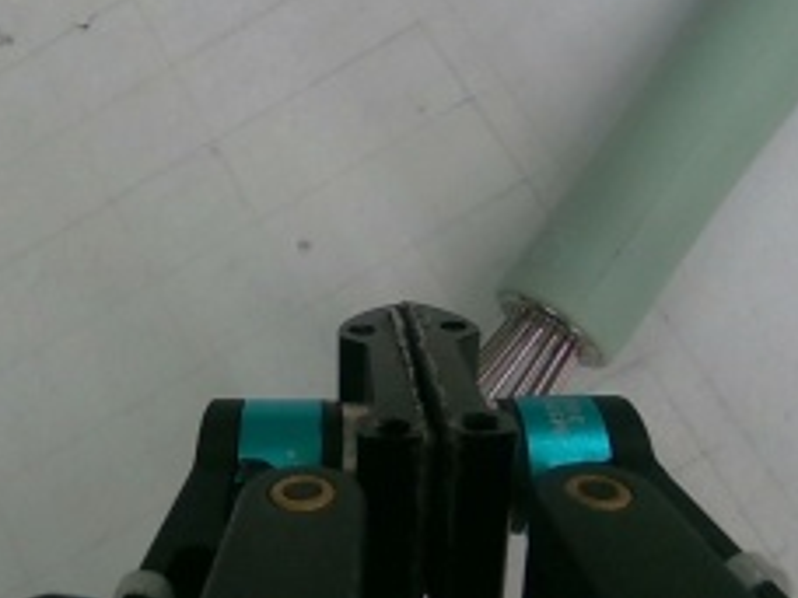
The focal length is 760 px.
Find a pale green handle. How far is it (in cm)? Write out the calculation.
Pixel: (782, 8)
Opposite edges: (655, 70), (760, 147)
Size in the image = √((760 - 655)² + (147 - 70)²) = 130 px
Physical size ≈ 2.3 cm
Depth = focal length · physical size / size in the image = 760 · 2.3 / 130 = 13.4 cm
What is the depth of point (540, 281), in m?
0.13
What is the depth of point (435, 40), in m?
0.15
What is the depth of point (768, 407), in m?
0.13
